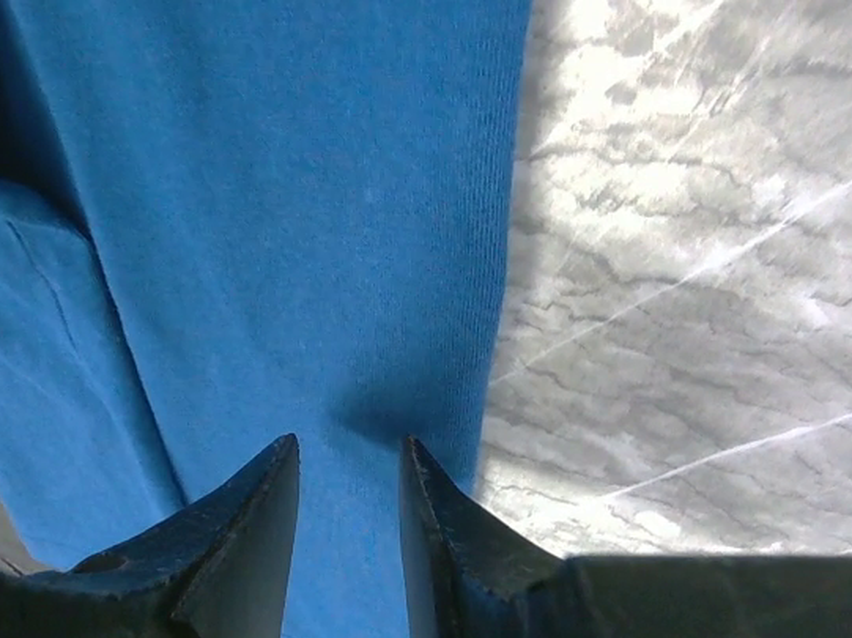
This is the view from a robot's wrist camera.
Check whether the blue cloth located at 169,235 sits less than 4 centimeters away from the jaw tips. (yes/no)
no

